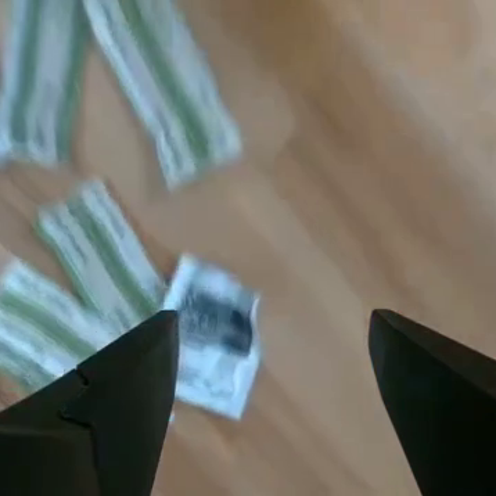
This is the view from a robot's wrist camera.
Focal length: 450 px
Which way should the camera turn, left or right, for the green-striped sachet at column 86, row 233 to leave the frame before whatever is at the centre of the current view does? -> Right.
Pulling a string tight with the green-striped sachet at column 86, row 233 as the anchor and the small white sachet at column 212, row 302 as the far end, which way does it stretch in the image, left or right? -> Right.
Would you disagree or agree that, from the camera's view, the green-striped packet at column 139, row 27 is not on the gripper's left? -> Disagree.
